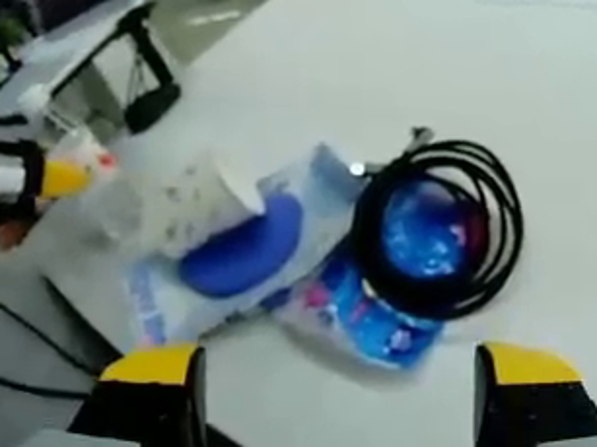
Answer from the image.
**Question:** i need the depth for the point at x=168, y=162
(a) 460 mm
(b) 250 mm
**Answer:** a

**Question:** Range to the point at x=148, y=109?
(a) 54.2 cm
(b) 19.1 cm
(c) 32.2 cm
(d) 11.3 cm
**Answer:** a

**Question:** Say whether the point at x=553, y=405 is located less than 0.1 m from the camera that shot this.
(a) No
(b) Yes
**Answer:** b

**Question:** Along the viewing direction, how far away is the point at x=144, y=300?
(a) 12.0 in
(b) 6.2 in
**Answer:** a

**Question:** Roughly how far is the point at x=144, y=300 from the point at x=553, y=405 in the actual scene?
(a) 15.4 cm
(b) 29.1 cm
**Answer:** b

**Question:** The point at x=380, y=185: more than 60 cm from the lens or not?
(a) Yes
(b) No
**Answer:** b

